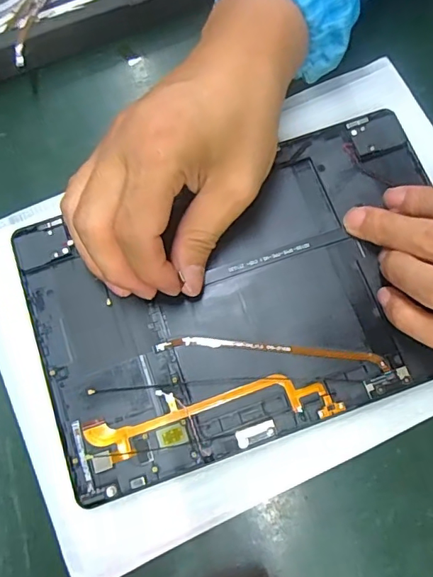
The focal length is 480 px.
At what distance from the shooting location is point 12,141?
0.296 metres

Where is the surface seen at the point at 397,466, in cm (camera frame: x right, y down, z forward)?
(9.1, 9.0, 23.5)

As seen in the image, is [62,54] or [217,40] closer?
[217,40]

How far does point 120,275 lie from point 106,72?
152mm

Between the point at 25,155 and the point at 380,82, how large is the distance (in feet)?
0.734

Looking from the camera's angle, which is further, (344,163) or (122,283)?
(344,163)

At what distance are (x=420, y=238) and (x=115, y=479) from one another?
191 millimetres

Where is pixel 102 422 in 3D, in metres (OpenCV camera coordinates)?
(-0.058, 0.069, 0.245)

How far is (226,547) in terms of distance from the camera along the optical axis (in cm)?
22.9

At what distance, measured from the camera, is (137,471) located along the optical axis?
0.777 ft

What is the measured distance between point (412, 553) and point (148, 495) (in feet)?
0.427

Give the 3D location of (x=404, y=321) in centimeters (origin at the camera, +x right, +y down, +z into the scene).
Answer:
(9.4, 1.6, 23.5)

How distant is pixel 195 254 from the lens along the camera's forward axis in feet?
0.807

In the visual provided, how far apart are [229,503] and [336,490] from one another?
53 millimetres

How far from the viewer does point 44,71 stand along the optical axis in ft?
0.995

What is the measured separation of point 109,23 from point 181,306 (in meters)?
0.182

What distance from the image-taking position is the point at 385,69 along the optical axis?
29.5 cm

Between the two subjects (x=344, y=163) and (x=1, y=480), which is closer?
(x=1, y=480)

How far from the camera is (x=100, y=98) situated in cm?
30.2

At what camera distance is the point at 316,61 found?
0.272 meters

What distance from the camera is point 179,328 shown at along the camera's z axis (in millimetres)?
257
